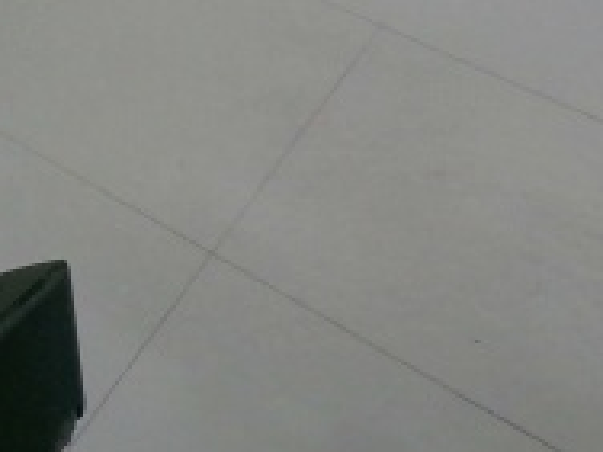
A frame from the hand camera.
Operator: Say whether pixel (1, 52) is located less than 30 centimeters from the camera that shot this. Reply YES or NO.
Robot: YES
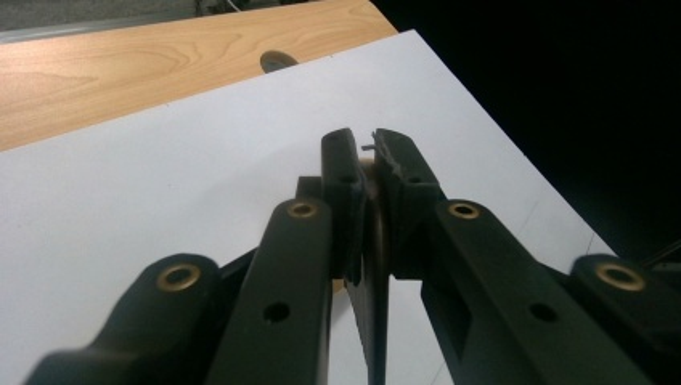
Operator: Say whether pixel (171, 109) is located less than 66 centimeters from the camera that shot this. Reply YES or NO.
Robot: YES
